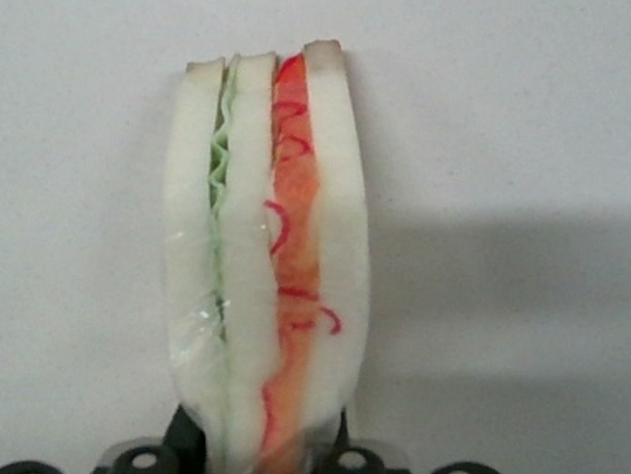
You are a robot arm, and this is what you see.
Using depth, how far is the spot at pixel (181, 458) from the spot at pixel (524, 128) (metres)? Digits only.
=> 0.135
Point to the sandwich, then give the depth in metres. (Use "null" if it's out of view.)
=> (269, 246), 0.138 m
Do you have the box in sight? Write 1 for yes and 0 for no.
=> 0
